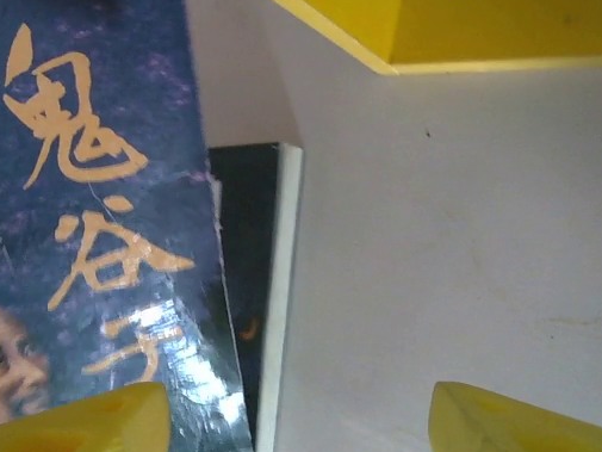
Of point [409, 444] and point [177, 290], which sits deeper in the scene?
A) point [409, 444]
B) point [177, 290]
A
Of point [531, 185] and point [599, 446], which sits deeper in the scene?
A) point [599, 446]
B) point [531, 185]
B
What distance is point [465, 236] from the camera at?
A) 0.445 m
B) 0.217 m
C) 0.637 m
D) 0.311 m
B
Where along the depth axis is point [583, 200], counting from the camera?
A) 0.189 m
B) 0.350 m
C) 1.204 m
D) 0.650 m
A
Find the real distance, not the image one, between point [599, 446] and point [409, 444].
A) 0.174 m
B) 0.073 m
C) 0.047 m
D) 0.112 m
A
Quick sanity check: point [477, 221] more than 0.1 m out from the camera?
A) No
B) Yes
B
